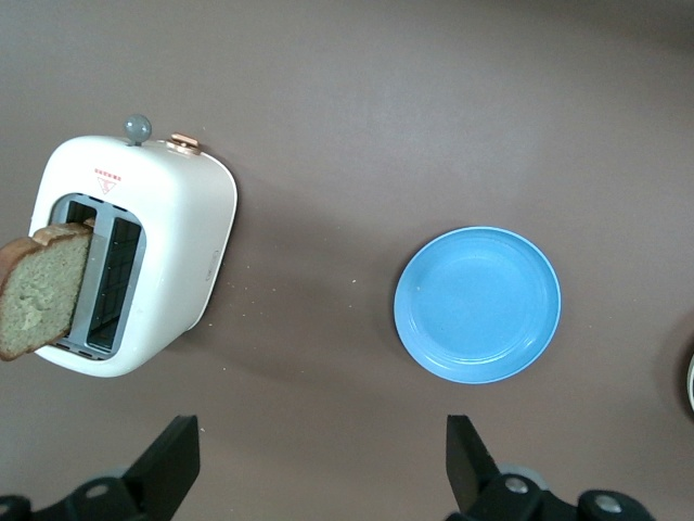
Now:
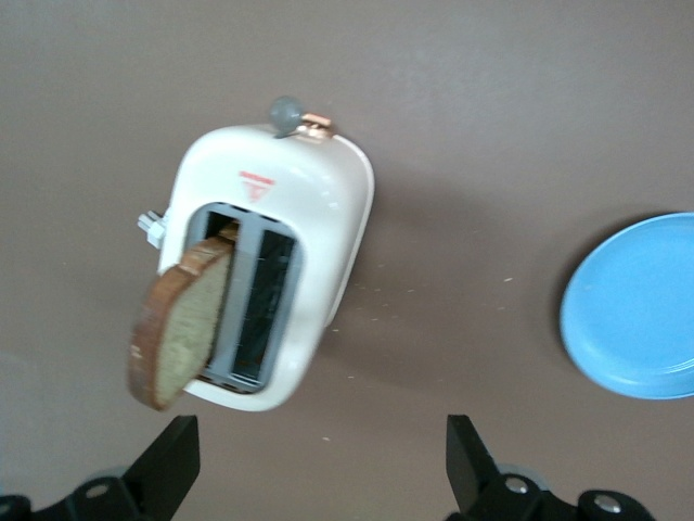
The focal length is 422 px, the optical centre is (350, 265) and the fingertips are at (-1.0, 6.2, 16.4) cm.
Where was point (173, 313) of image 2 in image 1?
[17, 271]
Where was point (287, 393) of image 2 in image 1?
[137, 361]
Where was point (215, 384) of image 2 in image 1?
[71, 352]
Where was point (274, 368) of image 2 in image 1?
[123, 336]
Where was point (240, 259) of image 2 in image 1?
[96, 242]
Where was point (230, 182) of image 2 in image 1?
[86, 177]
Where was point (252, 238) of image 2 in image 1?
[106, 224]
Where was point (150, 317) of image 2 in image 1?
out of view
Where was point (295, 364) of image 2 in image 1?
[142, 333]
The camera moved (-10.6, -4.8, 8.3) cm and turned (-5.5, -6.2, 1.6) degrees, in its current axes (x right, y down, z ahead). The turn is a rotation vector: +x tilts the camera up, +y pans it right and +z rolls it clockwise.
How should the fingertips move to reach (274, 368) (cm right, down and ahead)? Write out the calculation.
Same point in image 1: (123, 336)
Lens distortion: small
Without the rotation = (123, 336) rotated by (5.5, 6.2, -1.6) degrees = (182, 298)
Shift in x = 182 - 274 = -92 px
Pixels from centre = 182 - 350 = -168 px
Depth = (focal length * move right - pixels from centre * move ahead) / shift = (422 * (-10.6) - (-168) * 8.3) / (-92) = (-4473.2 - (-1394.4)) / (-92) = -3078.8 / (-92) = 33.5 cm
Right of the camera = (x - centre x) * depth / focal length = (274 - 350) * 33.5 / 422 = -6.0 cm
Down from the camera = (y - centre y) * depth / focal length = (368 - 265) * 33.5 / 422 = 8.2 cm
Offset = (right, down, depth) - fingertips = (-6.0, 8.2, 33.5) - (-1.0, 6.2, 16.4) = (-5.0, 2.0, 17.1) cm
Would closing now pinch that exact spot? no
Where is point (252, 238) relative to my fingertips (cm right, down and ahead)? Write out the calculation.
Same point in image 1: (106, 224)
Lens distortion: small
Without the rotation = (106, 224) rotated by (5.5, 6.2, -1.6) degrees = (159, 192)
Shift in x = 159 - 252 = -93 px
Pixels from centre = 159 - 350 = -191 px
Depth = (focal length * move right - pixels from centre * move ahead) / shift = (422 * (-10.6) - (-191) * 8.3) / (-93) = (-4473.2 - (-1585.3)) / (-93) = -2887.9 / (-93) = 31.1 cm
Right of the camera = (x - centre x) * depth / focal length = (252 - 350) * 31.1 / 422 = -7.2 cm
Down from the camera = (y - centre y) * depth / focal length = (238 - 265) * 31.1 / 422 = -2.0 cm
Offset = (right, down, depth) - fingertips = (-7.2, -2.0, 31.1) - (-1.0, 6.2, 16.4) = (-6.2, -8.2, 14.7) cm
Would closing now pinch that exact spot? no
